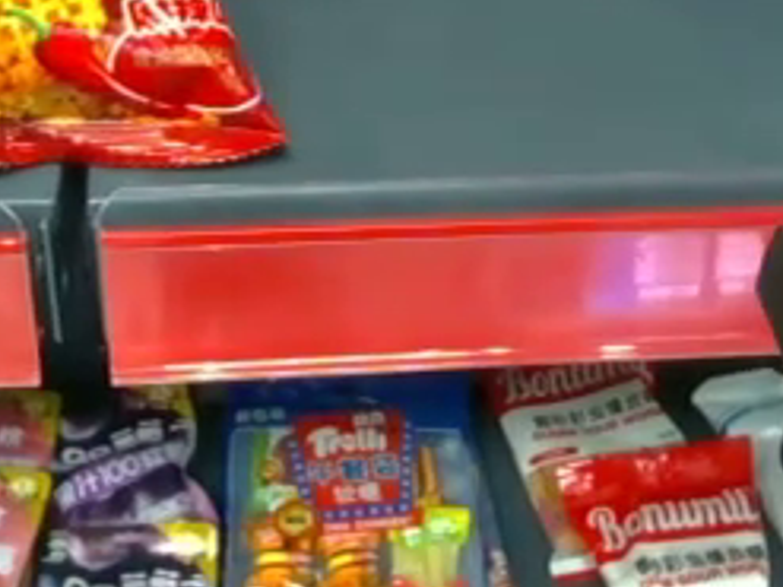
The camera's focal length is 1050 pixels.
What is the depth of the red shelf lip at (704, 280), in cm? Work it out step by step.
True size ≈ 3.8 cm
Edge pixels: (702, 211), (708, 357)
Apparent size = √((708 - 702)² + (357 - 211)²) = 146 px
Distance = focal length × true size / apparent size = 1050 × 3.8 / 146 = 27.3 cm
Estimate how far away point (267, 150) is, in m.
0.275
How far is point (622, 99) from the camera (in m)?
0.295
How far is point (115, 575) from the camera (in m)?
0.610
